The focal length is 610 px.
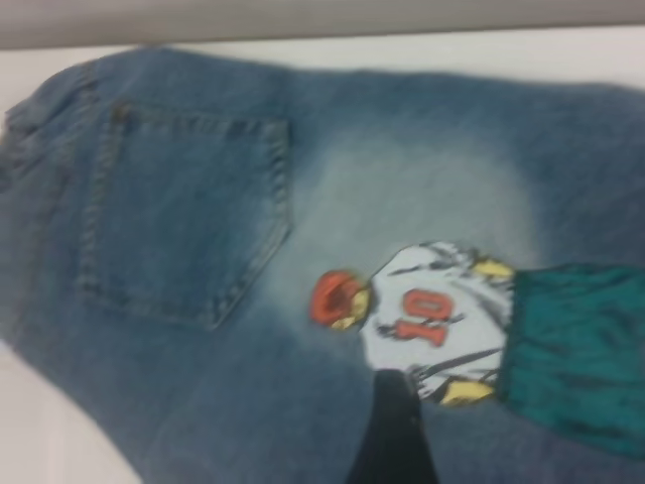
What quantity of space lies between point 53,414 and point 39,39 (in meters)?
0.412

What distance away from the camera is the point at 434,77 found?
331mm

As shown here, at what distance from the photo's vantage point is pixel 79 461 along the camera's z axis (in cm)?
35.3

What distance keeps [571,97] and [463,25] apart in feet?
0.333

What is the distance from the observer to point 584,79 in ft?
0.956

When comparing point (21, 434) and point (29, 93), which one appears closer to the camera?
point (21, 434)

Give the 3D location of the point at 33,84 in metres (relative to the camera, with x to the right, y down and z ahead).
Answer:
(-0.246, -0.142, 0.539)

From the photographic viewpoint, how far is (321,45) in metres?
0.385

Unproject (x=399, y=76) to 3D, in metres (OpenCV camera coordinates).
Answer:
(0.045, -0.094, 0.337)

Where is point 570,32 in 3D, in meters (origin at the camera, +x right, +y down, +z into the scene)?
(0.124, -0.105, 0.303)

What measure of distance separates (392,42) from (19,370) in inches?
12.35

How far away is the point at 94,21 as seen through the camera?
552 mm

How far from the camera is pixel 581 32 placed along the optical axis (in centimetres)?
30.1

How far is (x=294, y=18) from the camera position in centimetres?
43.9

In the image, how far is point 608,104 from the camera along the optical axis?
0.284 meters

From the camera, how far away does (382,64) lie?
0.354 m

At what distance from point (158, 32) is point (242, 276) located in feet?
0.949

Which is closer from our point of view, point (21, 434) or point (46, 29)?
point (21, 434)

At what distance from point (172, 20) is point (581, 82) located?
34.4 cm

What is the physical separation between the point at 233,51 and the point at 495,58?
190mm
